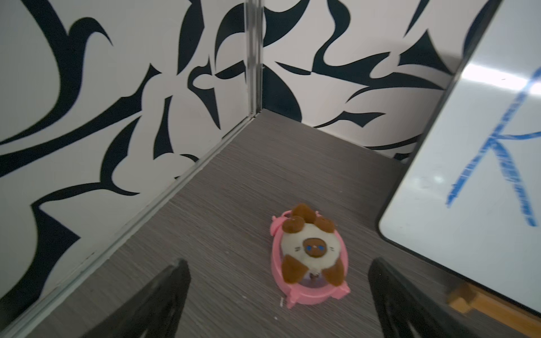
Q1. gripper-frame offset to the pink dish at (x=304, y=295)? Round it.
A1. 4 cm right / 15 cm down / 7 cm forward

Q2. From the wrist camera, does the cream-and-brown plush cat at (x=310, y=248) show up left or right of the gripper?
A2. Right

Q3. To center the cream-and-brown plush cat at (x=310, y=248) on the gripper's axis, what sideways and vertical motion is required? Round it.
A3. 4 cm right / 10 cm down

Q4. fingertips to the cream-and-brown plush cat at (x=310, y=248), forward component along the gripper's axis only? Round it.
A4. Approximately 10 cm

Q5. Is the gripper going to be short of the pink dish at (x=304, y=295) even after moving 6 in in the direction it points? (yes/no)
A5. No

